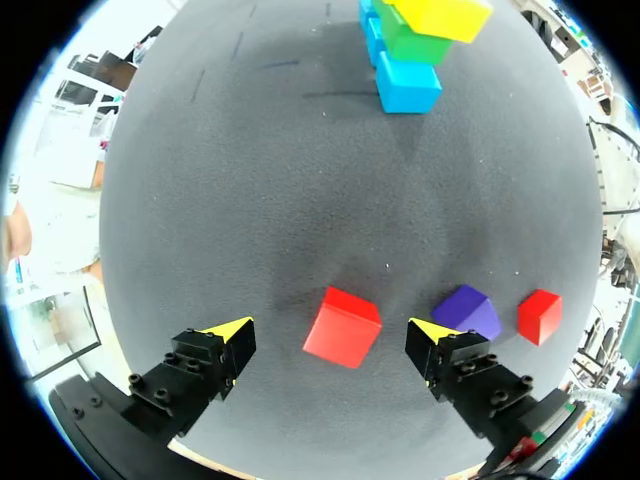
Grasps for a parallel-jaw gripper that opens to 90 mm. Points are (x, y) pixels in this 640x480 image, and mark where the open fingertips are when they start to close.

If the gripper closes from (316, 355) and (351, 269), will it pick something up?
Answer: Yes

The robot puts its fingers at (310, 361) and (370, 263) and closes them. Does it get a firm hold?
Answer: Yes

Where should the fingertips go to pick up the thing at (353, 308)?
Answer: [[300, 302], [383, 336]]

